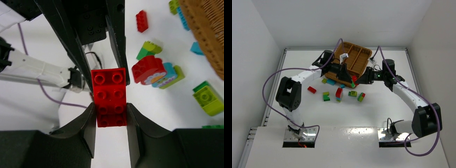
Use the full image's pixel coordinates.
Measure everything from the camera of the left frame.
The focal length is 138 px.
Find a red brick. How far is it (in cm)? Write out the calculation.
Position in the image: (109, 97)
Opposite edges: (93, 99), (125, 96)
Size in pixels = √((125 − 93)² + (99 − 96)²) = 32 px
Physical size ≈ 3.1 cm
Distance from the camera = focal length × physical size / size in pixels = 138 × 3.1 / 32 = 13.4 cm
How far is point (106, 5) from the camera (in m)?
0.132
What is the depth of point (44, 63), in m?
0.456
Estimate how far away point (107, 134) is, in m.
0.523
